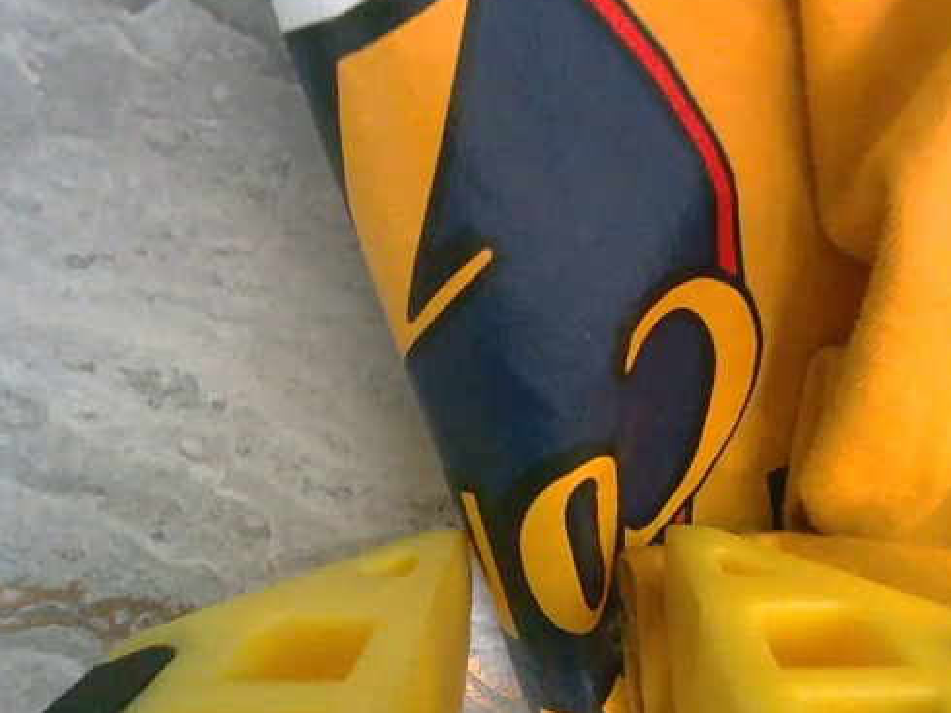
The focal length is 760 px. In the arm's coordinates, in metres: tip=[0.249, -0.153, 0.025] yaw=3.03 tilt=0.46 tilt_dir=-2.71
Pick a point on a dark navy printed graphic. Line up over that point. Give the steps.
Dark navy printed graphic: at (544, 243)
Going straight down, the gripper lands at: (563, 569)
Offset right in the picture ≈ -0.006 m
Offset up in the picture ≈ 0.043 m
Picture right, in the arm's axes = (cos(yaw), sin(yaw)) = (cos(3.03), sin(3.03)) = (-0.994, 0.111)
Picture up, in the arm's axes = (-sin(yaw), cos(yaw)) = (-0.111, -0.994)
Move = offset right × picture right + offset up × picture up = -0.006 × (-0.994, 0.111) + 0.043 × (-0.111, -0.994) = (0.001, -0.043) m
Goal = tip + move = (0.249, -0.153) + (0.001, -0.043) = (0.250, -0.196) m
Distance to move = √(0.001² + (-0.043)²) = 0.043 m
Lined up before moving (within 0.02 m)? 0.043 ≥ 0.02, so no
